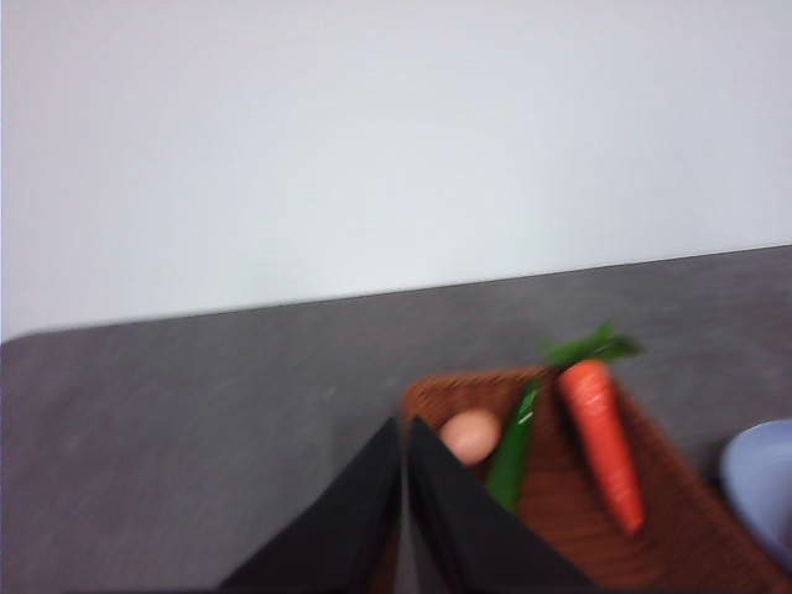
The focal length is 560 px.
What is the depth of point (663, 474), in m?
0.429
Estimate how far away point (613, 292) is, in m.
0.809
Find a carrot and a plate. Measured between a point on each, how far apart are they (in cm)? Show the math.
Carrot: pixel (603, 439), depth ≈ 46.3 cm
Plate: pixel (761, 484), depth ≈ 47.6 cm
Difference in the image plane ≈ 14.4 cm
Depth difference = 47.6 − 46.3 = 1.3 cm
Straight-line distance = √(difference in the image plane² + depth difference²) = √(14.4² + 1.3²) = 14.5 cm
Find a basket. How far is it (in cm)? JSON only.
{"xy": [668, 545], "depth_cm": 40.6}
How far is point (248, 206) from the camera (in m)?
0.711
